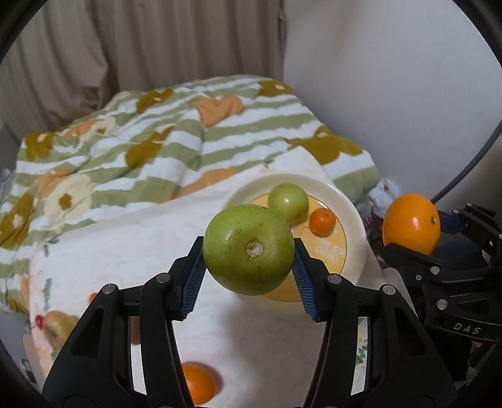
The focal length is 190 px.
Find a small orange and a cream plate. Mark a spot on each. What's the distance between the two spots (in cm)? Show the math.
Small orange: pixel (322, 221), depth: about 23.5 cm
Cream plate: pixel (351, 207), depth: about 24.5 cm
Difference in the image plane: about 5.3 cm
Depth difference = 24.5 - 23.5 = 1.0 cm
Straight-line distance = sqrt(difference in the image plane^2 + depth difference^2) = sqrt(5.3^2 + 1.0^2) = 5.4 cm
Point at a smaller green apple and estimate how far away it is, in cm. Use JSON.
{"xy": [289, 201], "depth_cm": 23.4}
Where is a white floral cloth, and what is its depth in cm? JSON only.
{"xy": [125, 251], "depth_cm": 23.6}
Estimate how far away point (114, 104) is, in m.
0.831
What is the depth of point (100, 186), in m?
0.530
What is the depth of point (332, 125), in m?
0.872
